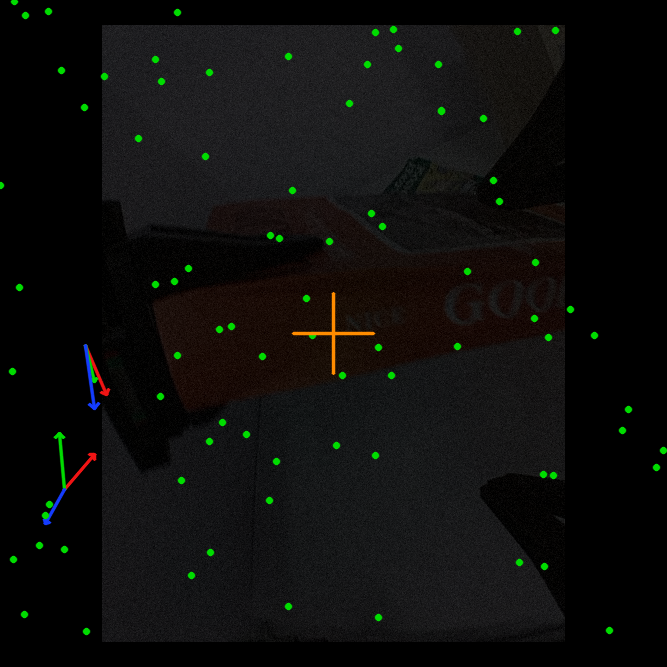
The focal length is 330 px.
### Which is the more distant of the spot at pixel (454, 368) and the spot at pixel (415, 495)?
spot at pixel (454, 368)

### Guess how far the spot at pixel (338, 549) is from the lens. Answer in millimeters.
287

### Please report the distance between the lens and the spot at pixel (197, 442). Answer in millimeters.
358

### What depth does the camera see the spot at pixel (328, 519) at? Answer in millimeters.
312

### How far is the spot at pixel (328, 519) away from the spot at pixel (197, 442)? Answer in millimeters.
174

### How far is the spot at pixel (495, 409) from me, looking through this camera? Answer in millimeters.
272

